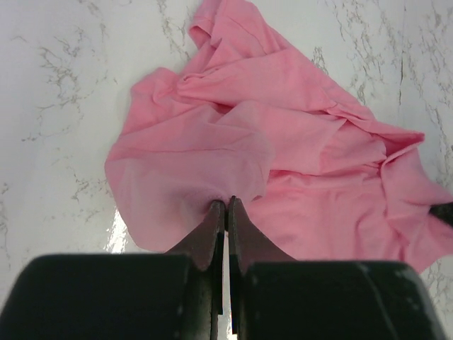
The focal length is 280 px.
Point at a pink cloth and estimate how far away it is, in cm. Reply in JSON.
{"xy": [252, 124], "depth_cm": 32.8}
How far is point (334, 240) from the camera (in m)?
0.377
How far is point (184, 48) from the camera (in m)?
0.369
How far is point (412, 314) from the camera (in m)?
0.029
